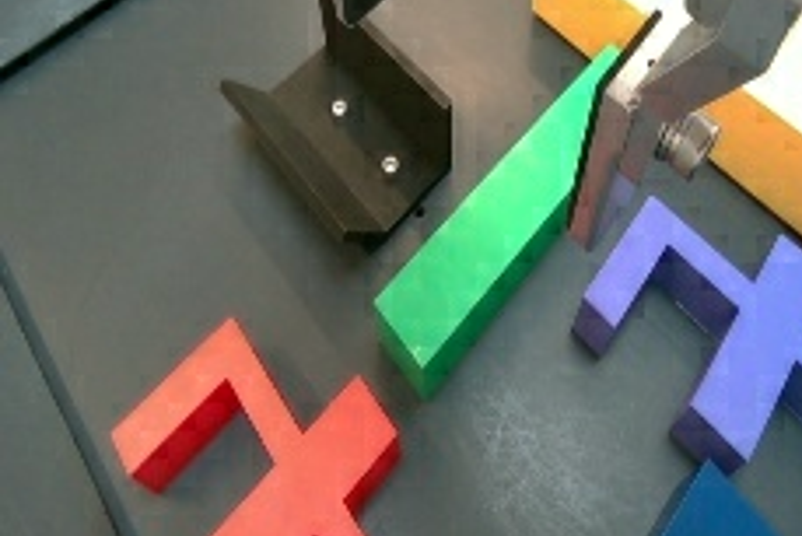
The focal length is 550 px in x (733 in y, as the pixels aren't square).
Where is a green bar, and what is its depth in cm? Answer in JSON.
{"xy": [436, 306], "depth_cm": 27.2}
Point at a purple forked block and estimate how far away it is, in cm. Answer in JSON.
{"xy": [768, 355], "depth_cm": 26.7}
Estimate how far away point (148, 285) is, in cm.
31.8
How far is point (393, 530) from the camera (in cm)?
26.2
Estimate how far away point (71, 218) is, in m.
0.337
